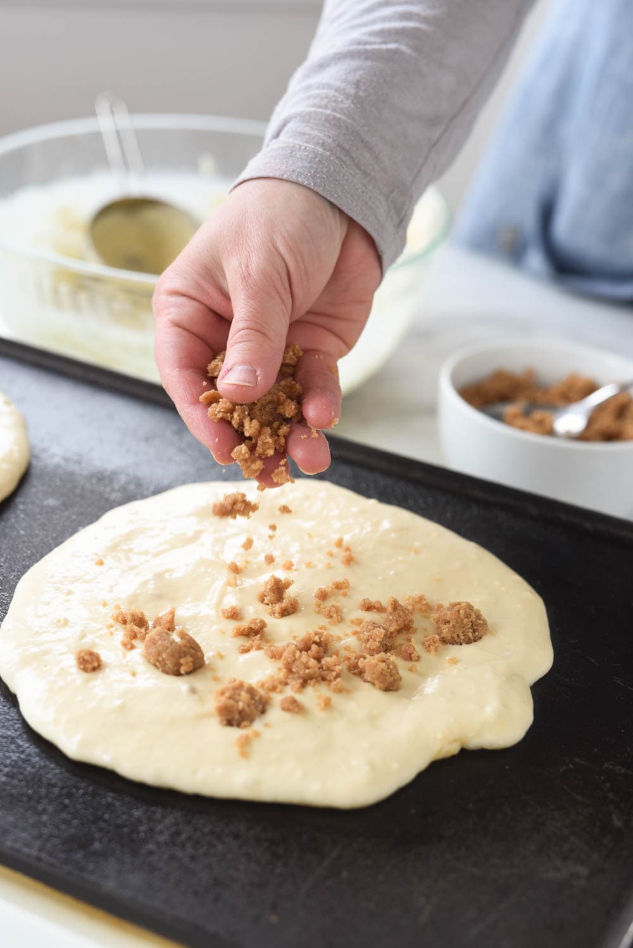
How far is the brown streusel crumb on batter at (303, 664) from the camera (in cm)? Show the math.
Opposite edges: (266, 654), (338, 654)
Actual span across the line of sight: about 2.3 cm
Span in the image = 338 - 266 = 72 px
Focal length: about 1600 px
Depth = focal length * actual span / span in the image = 1600 * 2.3 / 72 = 51.1 cm
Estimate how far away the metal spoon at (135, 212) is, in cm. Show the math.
Opposite edges: (97, 99), (187, 244)
Actual span across the line of sight: about 7.5 cm
Span in the image = sqrt((187 - 97)^2 + (244 - 99)^2) = 171 px
Depth = focal length * actual span / span in the image = 1600 * 7.5 / 171 = 70.2 cm
